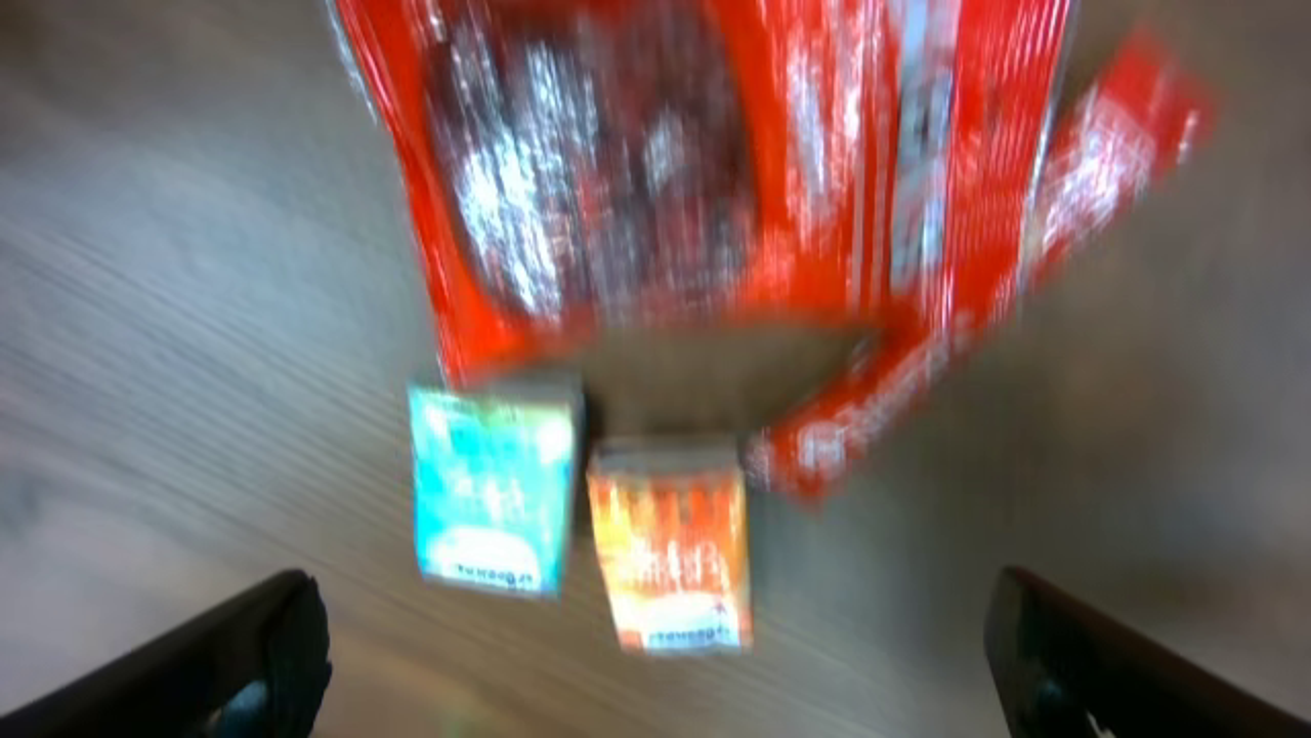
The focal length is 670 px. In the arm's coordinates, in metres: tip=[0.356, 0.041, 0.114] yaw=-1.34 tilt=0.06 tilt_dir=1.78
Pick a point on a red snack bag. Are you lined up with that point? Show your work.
Red snack bag: at (1135, 126)
Spot straight below the gripper: (679, 301)
Gap right in the image ≈ 0.118 m
Gap up in the image ≈ 0.056 m
Image right, in the arm's axes = (cos(yaw), sin(yaw)) = (cos(-1.34), sin(-1.34)) = (0.229, -0.973)
Image up, in the arm's axes = (-sin(yaw), cos(yaw)) = (0.973, 0.229)
Move = gap right × image right + gap up × image up = 0.118 × (0.229, -0.973) + 0.056 × (0.973, 0.229) = (0.082, -0.102) m
Target = tip + move = (0.356, 0.041) + (0.082, -0.102) = (0.438, -0.061) m
Length of the move = √(0.082² + (-0.102)²) = 0.131 m
Lined up (within 0.02 m)? 0.131 ≥ 0.02, so no
